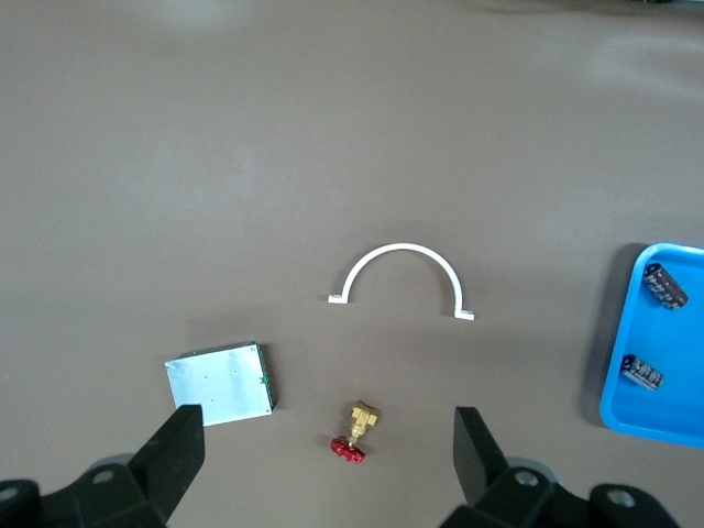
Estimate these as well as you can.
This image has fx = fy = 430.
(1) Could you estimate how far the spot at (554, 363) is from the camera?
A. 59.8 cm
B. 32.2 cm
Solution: A
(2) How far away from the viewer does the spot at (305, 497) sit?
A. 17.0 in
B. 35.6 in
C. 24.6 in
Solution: C
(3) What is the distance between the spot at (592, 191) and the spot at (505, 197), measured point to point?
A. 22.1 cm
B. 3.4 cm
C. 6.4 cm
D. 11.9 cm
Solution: D
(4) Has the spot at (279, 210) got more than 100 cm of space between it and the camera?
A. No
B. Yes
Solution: A
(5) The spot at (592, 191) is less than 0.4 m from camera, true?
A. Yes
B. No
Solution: B
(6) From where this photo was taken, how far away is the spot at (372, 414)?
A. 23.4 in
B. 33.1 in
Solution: A
